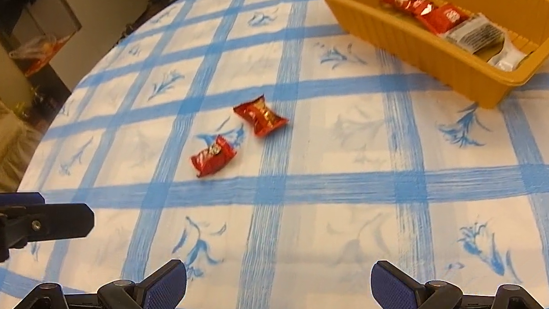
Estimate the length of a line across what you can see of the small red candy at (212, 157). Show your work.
True span: about 3.6 cm
Edge pixels: (197, 170), (229, 144)
Apparent span = sqrt((229 - 197)^2 + (170 - 144)^2) = 41 px
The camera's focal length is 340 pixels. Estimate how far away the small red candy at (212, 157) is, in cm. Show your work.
Distance from the camera = focal length * true span / apparent span = 340 * 3.6 / 41 = 29.9 cm
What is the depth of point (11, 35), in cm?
155.3
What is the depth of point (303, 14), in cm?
43.1
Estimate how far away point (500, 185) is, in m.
0.221
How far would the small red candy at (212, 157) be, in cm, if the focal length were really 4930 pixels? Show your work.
Distance from the camera = focal length * true span / apparent span = 4930 * 3.6 / 41 = 432.9 cm
